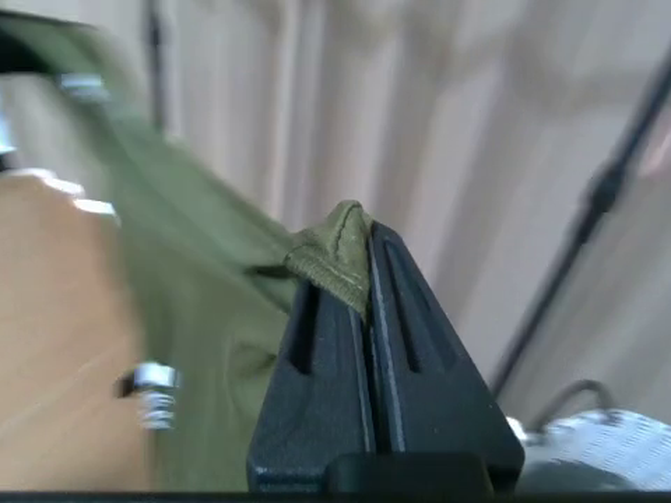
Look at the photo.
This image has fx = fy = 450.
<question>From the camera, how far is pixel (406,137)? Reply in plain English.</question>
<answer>Its depth is about 835 mm.</answer>
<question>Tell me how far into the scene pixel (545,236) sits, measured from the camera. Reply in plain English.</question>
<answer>Close to 811 mm.</answer>
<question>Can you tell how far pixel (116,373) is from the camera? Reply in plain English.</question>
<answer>The camera is 1122 mm from pixel (116,373).</answer>
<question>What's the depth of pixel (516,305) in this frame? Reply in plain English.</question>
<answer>Pixel (516,305) sits about 917 mm away.</answer>
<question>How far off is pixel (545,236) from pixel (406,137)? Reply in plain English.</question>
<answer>roughly 304 mm</answer>
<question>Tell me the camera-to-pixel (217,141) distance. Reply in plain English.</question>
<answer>Approximately 1091 mm.</answer>
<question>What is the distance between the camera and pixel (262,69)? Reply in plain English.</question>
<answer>That's 888 mm.</answer>
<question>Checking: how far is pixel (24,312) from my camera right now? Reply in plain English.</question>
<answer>The camera is 1244 mm from pixel (24,312).</answer>
